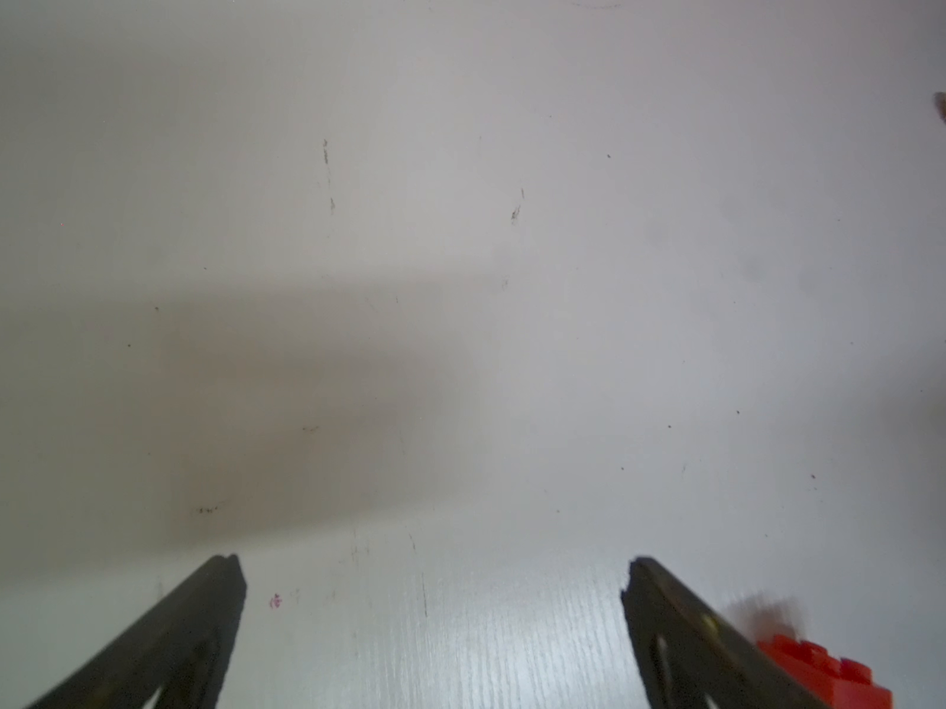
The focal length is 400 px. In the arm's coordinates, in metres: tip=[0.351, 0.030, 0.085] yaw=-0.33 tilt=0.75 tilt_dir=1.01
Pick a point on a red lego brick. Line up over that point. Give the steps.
Red lego brick: pixel (839, 680)
Going straight down, the gripper lands at: (396, 529)
Gap right in the picture ~ 0.179 m
Gap up in the picture ~ -0.056 m
Picture right, in the arm's axes = (cos(yaw), sin(yaw)) = (cos(-0.33), sin(-0.33)) = (0.946, -0.324)
Picture up, in the arm's axes = (-sin(yaw), cos(yaw)) = (0.324, 0.946)
Move = gap right * picture right + gap up * picture up = 0.179 * (0.946, -0.324) + (-0.056) * (0.324, 0.946) = (0.151, -0.111) m
Goal = tip + move = (0.351, 0.030) + (0.151, -0.111) = (0.502, -0.081) m
Length of the move = sqrt(0.151**2 + (-0.111)**2) = 0.187 m
Lined up to begin with (within 0.02 m)? 0.187 >= 0.02, so no
